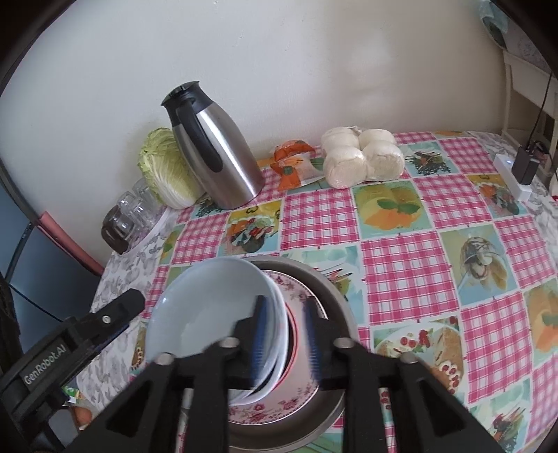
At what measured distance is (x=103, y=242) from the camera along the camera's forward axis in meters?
0.95

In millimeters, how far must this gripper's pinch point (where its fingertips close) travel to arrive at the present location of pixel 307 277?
107

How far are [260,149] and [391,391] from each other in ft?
1.89

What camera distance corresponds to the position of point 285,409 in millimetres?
159

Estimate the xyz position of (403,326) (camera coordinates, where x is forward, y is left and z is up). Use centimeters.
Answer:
(21.0, -14.1, -9.5)

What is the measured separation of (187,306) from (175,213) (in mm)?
445

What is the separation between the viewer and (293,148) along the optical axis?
1.412 ft

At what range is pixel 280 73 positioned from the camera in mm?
367

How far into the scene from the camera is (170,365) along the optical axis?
0.06 meters

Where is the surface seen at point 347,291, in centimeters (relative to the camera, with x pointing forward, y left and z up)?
(26.0, -8.2, -5.9)

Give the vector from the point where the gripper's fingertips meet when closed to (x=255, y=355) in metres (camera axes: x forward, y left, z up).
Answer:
(-0.053, 0.012, -0.007)

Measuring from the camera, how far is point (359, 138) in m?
0.34

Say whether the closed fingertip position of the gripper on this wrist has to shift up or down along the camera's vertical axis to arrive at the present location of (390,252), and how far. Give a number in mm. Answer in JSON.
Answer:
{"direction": "up", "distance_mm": 27}

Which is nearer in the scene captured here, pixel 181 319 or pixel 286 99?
pixel 181 319

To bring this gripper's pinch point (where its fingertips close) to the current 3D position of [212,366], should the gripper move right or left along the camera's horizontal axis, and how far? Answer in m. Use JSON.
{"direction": "left", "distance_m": 0.025}

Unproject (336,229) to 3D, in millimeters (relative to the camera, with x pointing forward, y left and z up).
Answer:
(322, -82, 25)

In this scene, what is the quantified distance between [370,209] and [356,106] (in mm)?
299

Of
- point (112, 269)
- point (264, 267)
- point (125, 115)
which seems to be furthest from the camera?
point (112, 269)

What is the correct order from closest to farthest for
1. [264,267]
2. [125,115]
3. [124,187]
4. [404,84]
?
[264,267] → [404,84] → [125,115] → [124,187]

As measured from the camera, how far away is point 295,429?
0.15 m

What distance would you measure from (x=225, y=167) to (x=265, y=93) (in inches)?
8.76

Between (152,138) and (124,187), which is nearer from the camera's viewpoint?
(152,138)

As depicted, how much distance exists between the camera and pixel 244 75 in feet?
1.22

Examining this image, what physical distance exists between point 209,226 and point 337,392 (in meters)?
0.39

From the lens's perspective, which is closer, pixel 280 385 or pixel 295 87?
pixel 280 385

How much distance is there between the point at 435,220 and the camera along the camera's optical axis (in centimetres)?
26.5

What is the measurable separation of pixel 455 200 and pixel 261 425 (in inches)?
16.50
